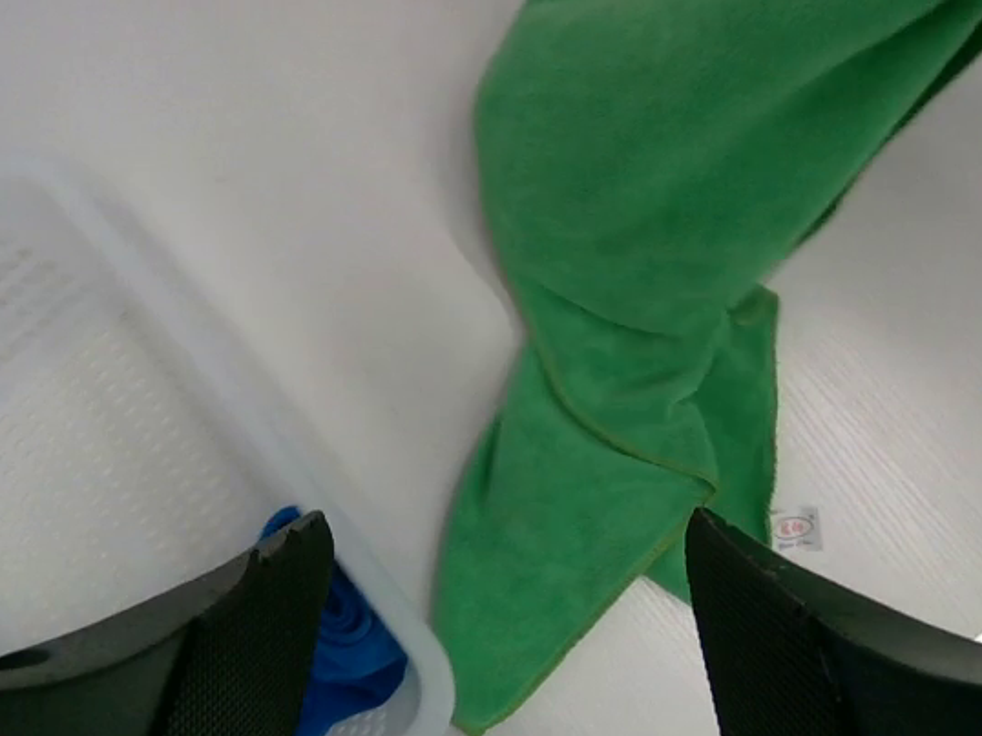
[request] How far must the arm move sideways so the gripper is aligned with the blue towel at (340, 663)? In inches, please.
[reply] 3.2 left
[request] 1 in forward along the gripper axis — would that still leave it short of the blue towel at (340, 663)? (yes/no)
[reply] Yes.
